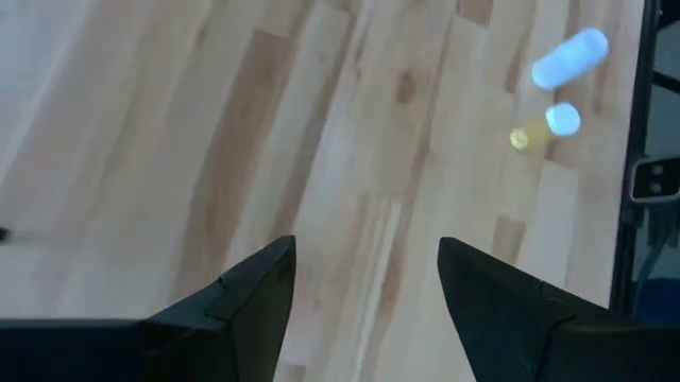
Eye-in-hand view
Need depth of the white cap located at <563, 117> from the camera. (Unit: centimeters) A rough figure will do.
29 centimeters.
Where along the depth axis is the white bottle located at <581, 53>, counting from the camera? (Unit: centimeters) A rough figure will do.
The white bottle located at <581, 53> sits about 31 centimeters away.
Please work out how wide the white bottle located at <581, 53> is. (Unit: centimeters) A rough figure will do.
That'd be about 3 centimeters.
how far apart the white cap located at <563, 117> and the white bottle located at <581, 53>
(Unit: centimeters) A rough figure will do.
About 8 centimeters, straight-line.
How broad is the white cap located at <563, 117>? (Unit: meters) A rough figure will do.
My estimate is 0.03 meters.
